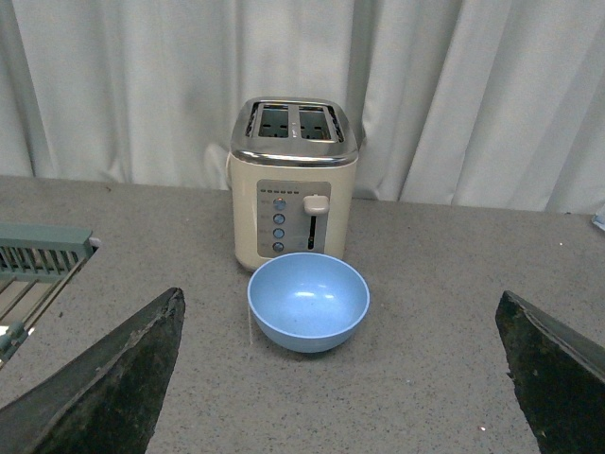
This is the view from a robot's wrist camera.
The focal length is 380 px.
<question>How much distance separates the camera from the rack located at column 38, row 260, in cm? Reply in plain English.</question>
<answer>The estimated depth of the rack located at column 38, row 260 from the camera is 60.7 cm.</answer>
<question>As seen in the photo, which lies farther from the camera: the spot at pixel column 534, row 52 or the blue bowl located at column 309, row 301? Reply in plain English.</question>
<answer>Of the spot at pixel column 534, row 52 and the blue bowl located at column 309, row 301, the one sitting further away is the spot at pixel column 534, row 52.</answer>
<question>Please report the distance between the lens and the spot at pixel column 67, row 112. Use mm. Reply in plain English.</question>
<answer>The spot at pixel column 67, row 112 has a depth from the camera of 654 mm.</answer>
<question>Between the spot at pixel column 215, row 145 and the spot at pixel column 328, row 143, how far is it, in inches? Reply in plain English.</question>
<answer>The distance of the spot at pixel column 328, row 143 from the spot at pixel column 215, row 145 is about 12.7 in.</answer>
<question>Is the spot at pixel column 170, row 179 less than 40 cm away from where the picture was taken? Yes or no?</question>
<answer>No</answer>
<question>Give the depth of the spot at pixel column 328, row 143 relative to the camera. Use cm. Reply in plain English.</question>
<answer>The spot at pixel column 328, row 143 appears at a camera distance of 44.9 cm.</answer>
